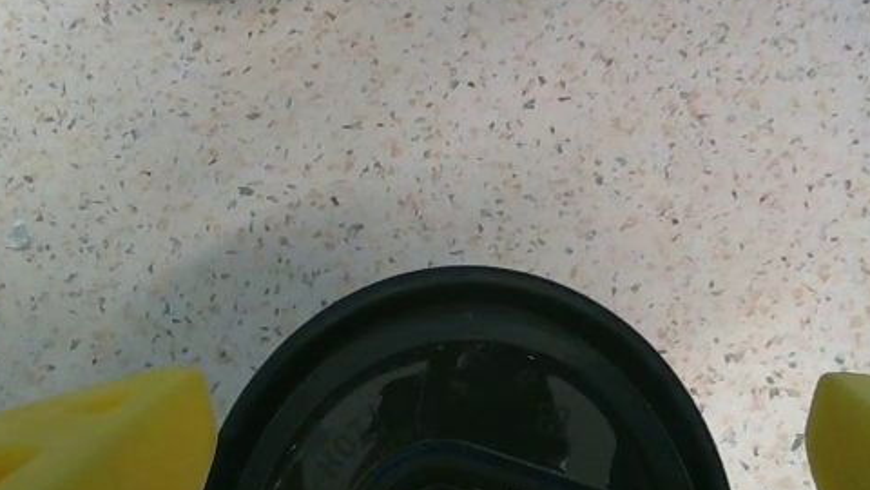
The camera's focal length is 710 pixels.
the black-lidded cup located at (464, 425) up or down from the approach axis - down
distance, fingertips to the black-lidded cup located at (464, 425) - 0.037m
